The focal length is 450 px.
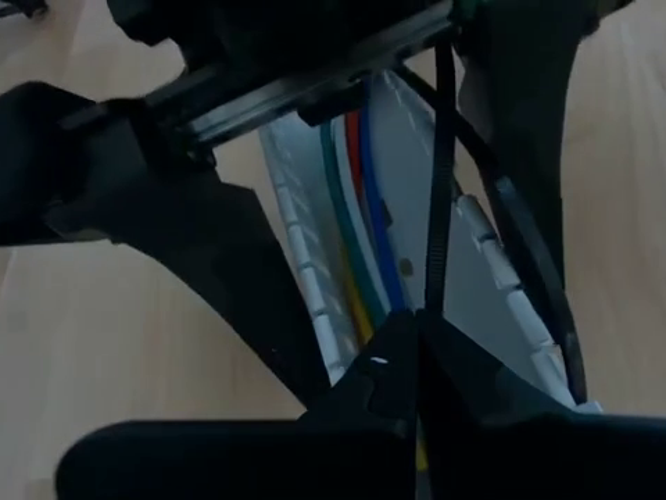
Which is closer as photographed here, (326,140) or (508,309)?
(508,309)

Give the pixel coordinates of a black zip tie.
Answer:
(439, 195)

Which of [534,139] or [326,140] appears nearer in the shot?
[534,139]

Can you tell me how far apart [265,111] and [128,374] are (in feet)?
0.428

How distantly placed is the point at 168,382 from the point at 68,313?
65 millimetres

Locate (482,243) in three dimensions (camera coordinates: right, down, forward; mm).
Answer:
(37, -2, 108)

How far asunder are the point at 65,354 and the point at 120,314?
2.9 cm

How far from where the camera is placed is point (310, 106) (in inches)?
4.60

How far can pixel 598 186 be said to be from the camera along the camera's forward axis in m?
0.154

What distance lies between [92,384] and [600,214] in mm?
207

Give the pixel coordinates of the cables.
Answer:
[372,195]

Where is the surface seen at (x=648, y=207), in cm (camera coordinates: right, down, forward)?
(10.9, -1.5, 14.8)

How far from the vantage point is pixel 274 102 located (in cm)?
11.1

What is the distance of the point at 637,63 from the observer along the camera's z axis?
0.540ft

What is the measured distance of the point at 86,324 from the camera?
0.203 m

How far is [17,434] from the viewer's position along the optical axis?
19.3cm

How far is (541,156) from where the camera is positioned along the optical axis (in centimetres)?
10.9

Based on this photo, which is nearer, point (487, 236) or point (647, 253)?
point (487, 236)

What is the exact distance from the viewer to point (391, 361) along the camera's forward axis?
0.248 ft
